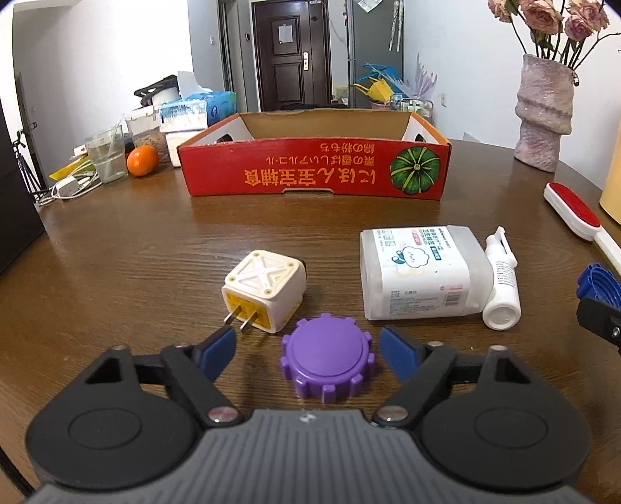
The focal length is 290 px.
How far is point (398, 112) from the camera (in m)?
0.454
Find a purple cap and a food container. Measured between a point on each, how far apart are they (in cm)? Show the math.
Purple cap: pixel (326, 358), depth ≈ 14.8 cm
Food container: pixel (143, 121), depth ≈ 45.8 cm
Offset across the image ≈ 46.7 cm
Depth offset = 45.8 - 14.8 = 31.0 cm
Straight-line distance = √(offset across the image² + depth offset²) = √(46.7² + 31.0²) = 56.1 cm
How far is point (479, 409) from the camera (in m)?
0.054
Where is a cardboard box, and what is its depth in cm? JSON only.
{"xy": [365, 152], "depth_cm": 29.8}
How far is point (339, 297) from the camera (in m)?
0.209
